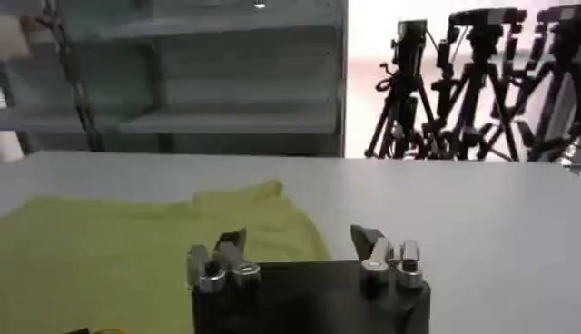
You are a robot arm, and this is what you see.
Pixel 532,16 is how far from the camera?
1.32 metres
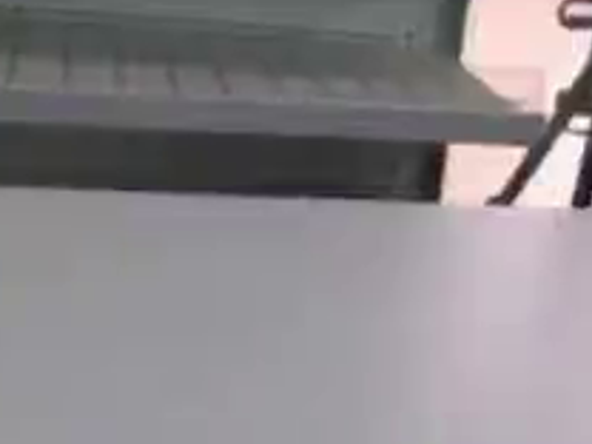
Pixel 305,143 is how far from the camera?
1.39 metres
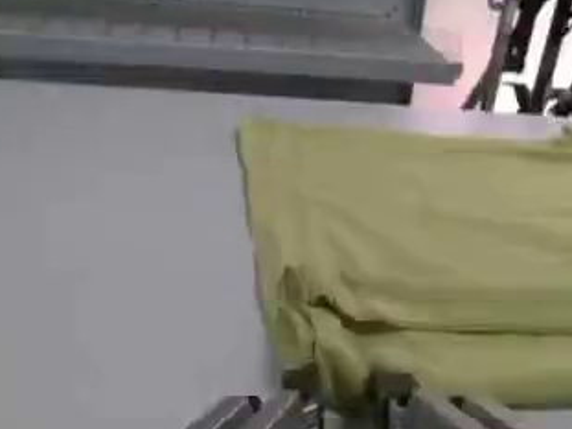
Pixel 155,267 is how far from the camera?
0.29 metres
